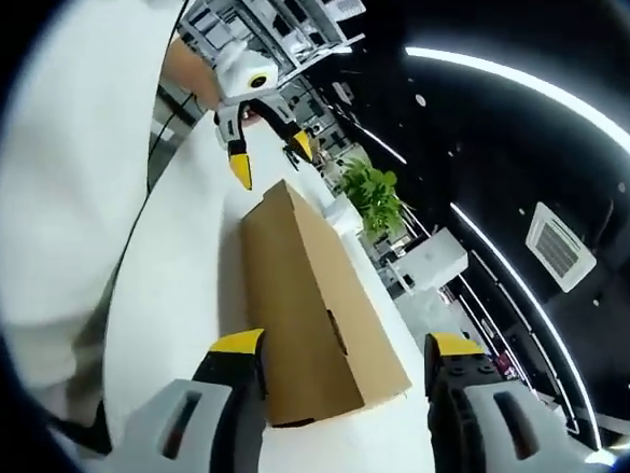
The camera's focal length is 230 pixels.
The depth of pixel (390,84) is 123.8 inches.
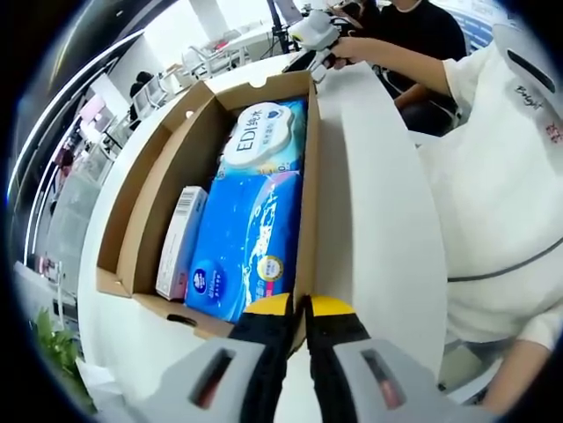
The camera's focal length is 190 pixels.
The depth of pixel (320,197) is 8.2 inches.
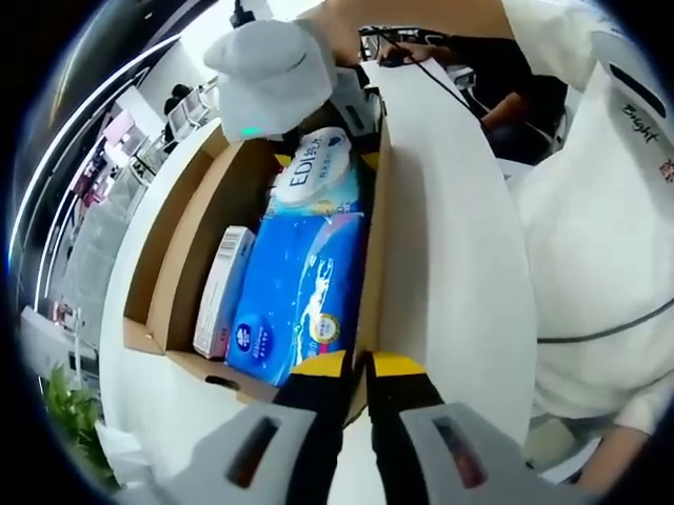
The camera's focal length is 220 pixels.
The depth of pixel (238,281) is 6.7 inches.
